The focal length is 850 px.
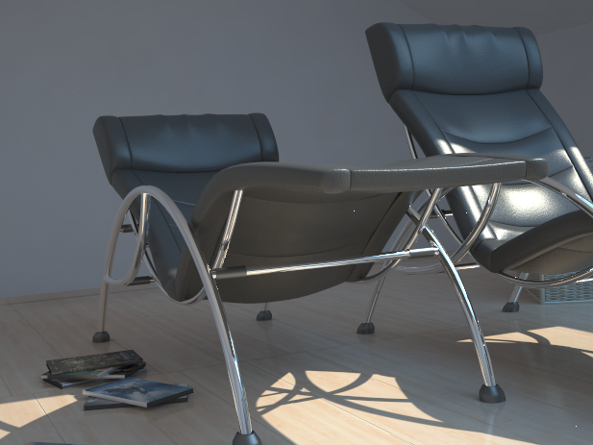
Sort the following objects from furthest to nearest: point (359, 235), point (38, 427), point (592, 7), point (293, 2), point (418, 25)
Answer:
point (293, 2) → point (592, 7) → point (418, 25) → point (359, 235) → point (38, 427)

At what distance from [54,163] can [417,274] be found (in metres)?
2.76

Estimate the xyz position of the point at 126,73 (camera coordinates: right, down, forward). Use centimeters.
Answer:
(-104, -91, 525)

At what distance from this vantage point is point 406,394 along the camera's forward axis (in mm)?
2556

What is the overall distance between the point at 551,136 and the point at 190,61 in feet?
9.02

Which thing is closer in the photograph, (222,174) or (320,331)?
(222,174)

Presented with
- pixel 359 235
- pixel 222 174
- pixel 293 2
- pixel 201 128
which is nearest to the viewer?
pixel 222 174

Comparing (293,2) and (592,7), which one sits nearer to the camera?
(592,7)

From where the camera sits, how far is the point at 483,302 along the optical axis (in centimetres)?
415

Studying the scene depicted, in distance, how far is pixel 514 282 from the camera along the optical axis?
2730 millimetres

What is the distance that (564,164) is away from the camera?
10.7 feet

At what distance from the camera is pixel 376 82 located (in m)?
5.98

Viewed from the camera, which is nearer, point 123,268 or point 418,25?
point 418,25

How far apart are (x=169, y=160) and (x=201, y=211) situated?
111 cm

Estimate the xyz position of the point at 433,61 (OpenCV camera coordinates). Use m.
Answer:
(0.54, -0.63, 3.33)

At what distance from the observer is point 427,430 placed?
2.20 meters

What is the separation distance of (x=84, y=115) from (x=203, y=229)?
116 inches

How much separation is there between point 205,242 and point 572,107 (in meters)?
3.65

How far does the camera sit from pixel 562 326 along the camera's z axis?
3.45 metres

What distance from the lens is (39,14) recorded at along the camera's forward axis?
5.03m

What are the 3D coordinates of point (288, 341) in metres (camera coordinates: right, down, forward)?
(-0.03, 0.48, 3.45)

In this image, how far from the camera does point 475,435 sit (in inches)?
84.0

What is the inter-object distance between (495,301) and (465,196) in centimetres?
133
